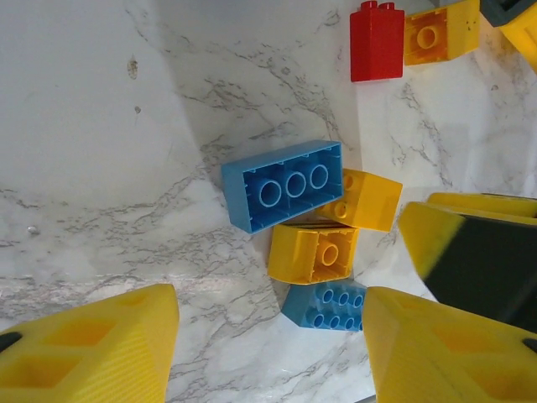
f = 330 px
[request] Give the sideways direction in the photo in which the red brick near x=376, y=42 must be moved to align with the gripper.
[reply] left
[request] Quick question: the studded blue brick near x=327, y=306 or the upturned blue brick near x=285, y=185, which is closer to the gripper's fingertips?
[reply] the upturned blue brick
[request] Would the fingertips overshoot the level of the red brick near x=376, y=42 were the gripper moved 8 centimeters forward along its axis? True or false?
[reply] false
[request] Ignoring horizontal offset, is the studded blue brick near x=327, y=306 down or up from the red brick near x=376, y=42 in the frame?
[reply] down
